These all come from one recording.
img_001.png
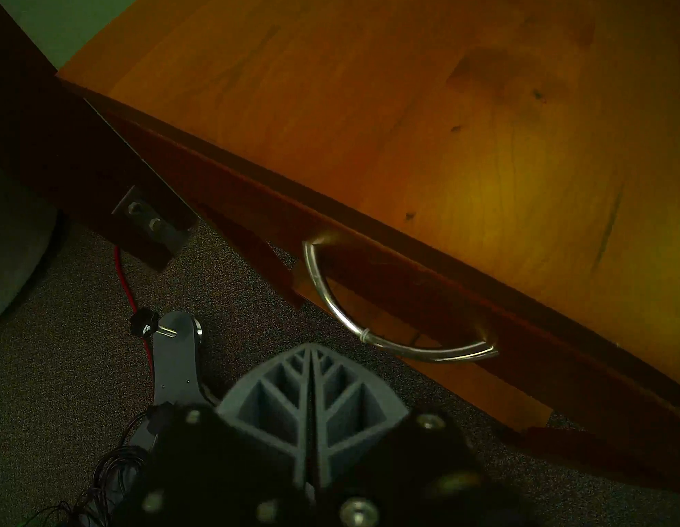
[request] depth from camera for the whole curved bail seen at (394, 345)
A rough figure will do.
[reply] Its depth is about 16 cm.
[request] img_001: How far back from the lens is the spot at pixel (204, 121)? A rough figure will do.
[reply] About 14 cm.
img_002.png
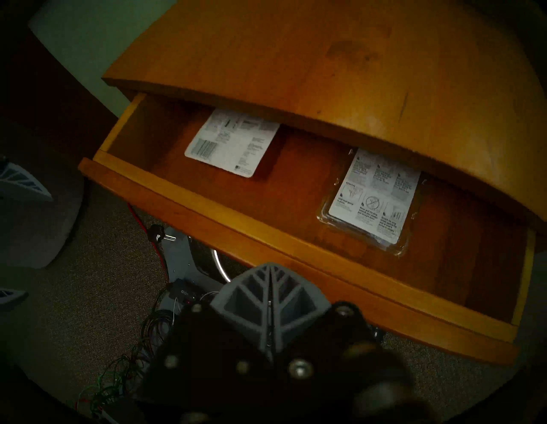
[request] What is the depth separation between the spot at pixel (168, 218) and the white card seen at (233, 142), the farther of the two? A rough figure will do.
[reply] 8 cm more distance.
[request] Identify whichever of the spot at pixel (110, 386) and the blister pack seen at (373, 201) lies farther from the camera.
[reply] The farther one is the spot at pixel (110, 386).
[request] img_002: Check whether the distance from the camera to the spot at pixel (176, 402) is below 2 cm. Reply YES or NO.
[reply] NO
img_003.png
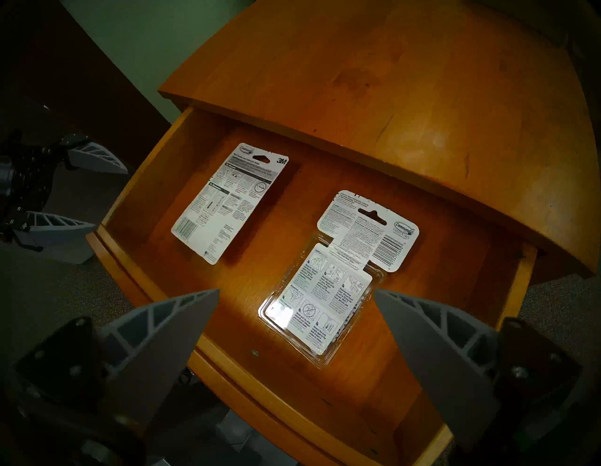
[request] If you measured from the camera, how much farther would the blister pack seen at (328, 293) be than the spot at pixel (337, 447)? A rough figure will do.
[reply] The blister pack seen at (328, 293) sits 9 cm further back.
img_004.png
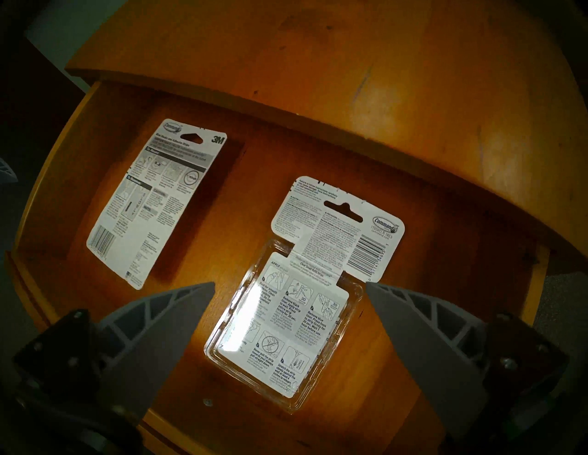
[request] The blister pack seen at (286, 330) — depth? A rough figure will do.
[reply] Depth: 17 cm.
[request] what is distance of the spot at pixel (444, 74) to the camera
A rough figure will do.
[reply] Its depth is about 12 cm.
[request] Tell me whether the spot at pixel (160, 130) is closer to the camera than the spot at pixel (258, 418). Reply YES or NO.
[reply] NO
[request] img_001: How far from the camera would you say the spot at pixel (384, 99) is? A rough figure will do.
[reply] Around 13 cm.
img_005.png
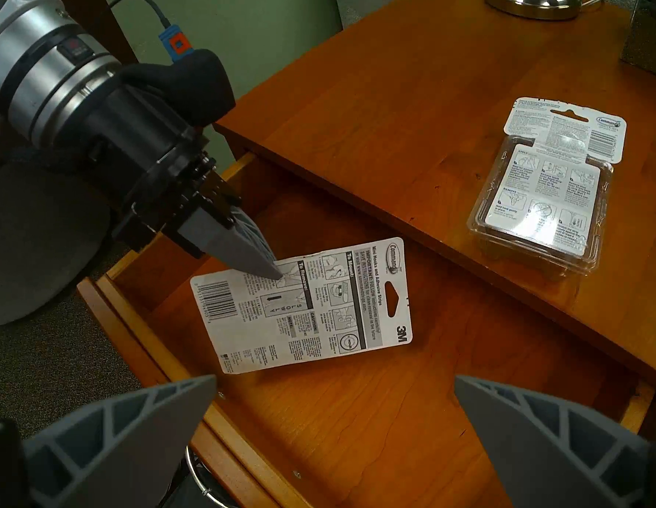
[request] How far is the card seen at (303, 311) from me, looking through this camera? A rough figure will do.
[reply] It's roughly 29 cm from the lens.
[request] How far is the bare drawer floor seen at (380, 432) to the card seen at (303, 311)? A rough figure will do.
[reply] Around 13 cm.
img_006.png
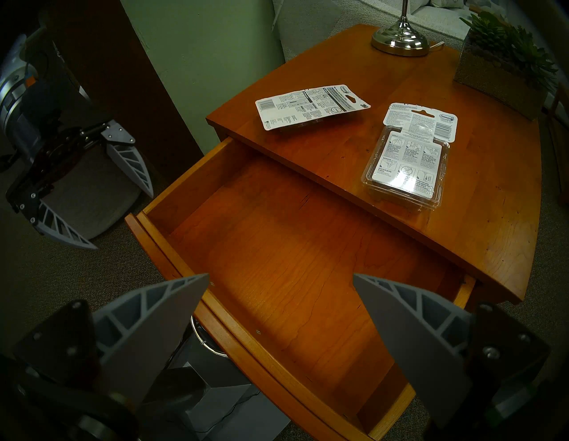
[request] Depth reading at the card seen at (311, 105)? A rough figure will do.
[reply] The camera is 34 cm from the card seen at (311, 105).
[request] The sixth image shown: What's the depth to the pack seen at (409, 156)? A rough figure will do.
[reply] 25 cm from the camera.
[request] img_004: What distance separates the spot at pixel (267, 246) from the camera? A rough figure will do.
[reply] That's 18 cm.
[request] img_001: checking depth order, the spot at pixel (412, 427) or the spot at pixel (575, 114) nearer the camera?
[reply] The spot at pixel (412, 427) is the nearer one.
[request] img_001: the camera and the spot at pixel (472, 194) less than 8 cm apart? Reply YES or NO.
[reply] NO
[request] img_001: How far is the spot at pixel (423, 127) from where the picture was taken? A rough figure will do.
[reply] Approximately 12 cm.
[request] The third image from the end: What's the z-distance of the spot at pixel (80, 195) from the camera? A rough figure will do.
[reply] It's roughly 23 cm from the lens.
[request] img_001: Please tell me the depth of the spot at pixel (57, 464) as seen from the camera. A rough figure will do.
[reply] Close to 66 cm.
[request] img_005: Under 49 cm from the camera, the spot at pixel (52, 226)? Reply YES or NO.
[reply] NO
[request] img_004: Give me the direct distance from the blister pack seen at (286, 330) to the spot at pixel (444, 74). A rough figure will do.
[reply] Around 21 cm, point to point.
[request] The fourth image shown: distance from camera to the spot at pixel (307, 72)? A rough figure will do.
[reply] 13 cm.
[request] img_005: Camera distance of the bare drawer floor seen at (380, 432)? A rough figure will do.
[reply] I'd estimate 30 cm.
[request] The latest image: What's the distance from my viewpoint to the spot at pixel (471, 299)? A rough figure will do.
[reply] I'd estimate 24 cm.
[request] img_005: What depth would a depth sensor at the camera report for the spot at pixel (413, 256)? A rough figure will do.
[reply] Close to 39 cm.
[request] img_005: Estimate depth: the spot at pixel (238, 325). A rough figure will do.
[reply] The camera is 29 cm from the spot at pixel (238, 325).
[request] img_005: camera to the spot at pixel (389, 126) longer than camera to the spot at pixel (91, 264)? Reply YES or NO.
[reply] NO
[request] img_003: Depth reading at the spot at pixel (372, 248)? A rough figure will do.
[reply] Around 23 cm.
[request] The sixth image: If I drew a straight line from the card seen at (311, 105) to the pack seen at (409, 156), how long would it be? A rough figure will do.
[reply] I'd say 17 cm.
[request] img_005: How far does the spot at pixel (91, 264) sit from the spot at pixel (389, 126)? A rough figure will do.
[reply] I get 121 cm.
